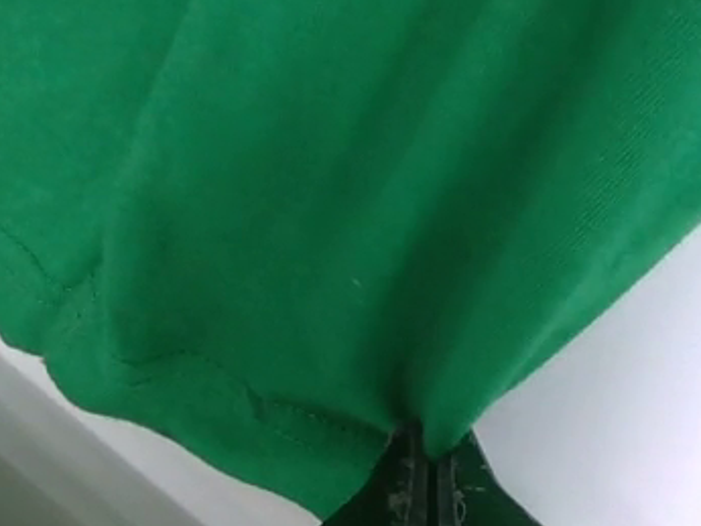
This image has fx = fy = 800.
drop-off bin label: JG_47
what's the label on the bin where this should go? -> JG_47
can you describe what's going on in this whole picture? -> a dark gripper at the bottom is pinching a piece of green cloth near its edge. the cloth has soft folds and a stitched hem, and it fills most of the view. behind it there's a plain white surface, with a greyish strip in the lower left corner.
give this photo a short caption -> gripper pinching green fabric
Estimate the camera's range to the green t-shirt at (397, 118). Report lengths in centimeters. Round it. Digits only. -> 13
Less than 17 cm between the lens and the point at (667, 307)? True or false? -> True
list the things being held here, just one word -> cloth
